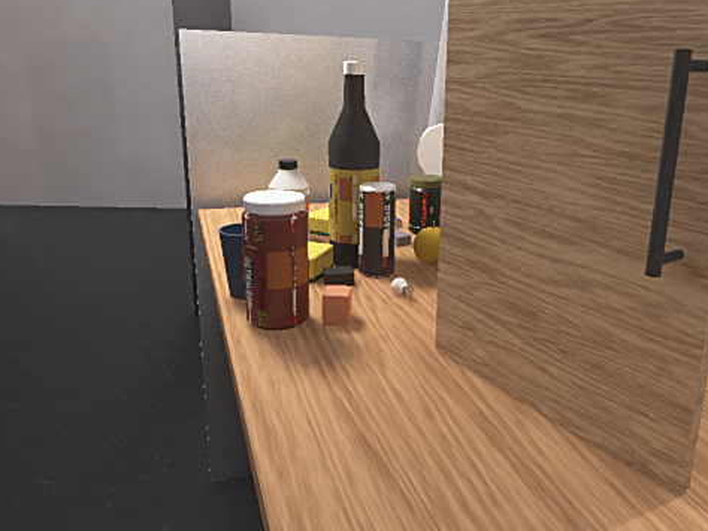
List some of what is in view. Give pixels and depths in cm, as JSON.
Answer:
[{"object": "bottle", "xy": [350, 166], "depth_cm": 93.6}, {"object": "jar", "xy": [275, 260], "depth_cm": 74.5}, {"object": "can", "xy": [377, 228], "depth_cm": 91.6}]

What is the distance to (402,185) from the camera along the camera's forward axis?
4.848ft

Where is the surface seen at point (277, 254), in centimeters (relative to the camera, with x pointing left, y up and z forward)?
(8.4, 1.3, 74.3)

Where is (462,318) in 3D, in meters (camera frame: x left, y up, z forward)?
(-0.113, -0.056, 0.666)

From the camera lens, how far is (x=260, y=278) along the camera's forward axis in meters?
0.755

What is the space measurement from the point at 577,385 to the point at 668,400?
0.294ft

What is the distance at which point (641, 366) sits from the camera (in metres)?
0.479

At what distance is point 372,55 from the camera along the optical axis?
4.491 feet

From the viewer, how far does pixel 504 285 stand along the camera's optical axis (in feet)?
1.973

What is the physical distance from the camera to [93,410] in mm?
1905

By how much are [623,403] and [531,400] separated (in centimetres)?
10.9

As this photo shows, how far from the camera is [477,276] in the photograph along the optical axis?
63.4cm

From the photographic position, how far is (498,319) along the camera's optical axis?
617 mm
